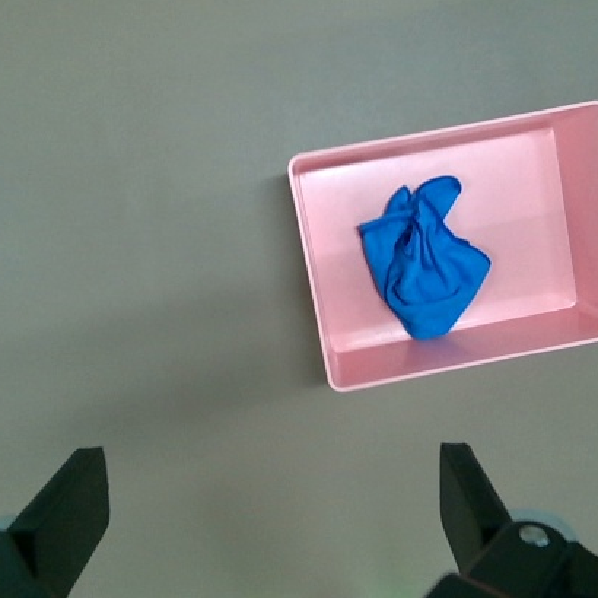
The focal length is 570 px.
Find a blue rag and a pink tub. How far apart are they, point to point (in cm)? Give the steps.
Blue rag: at (425, 263), depth ≈ 62.8 cm
Pink tub: at (592, 226), depth ≈ 60.9 cm
Gap in the image plane ≈ 18.3 cm
Depth gap = 62.8 − 60.9 = 1.9 cm
Straight-line distance = √(gap in the image plane² + depth gap²) = √(18.3² + 1.9²) = 18.4 cm
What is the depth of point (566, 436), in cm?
68.4
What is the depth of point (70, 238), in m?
0.64
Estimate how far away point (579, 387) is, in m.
0.68
